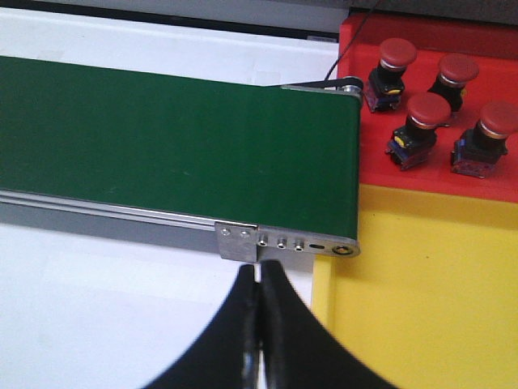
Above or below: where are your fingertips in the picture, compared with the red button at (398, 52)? Below
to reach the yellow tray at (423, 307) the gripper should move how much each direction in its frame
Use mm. Right 138mm, then down 147mm, then forward 188mm
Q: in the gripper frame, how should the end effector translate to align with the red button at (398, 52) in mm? Right 139mm, then up 54mm
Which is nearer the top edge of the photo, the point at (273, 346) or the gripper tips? The gripper tips
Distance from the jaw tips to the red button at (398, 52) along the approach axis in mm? 332mm
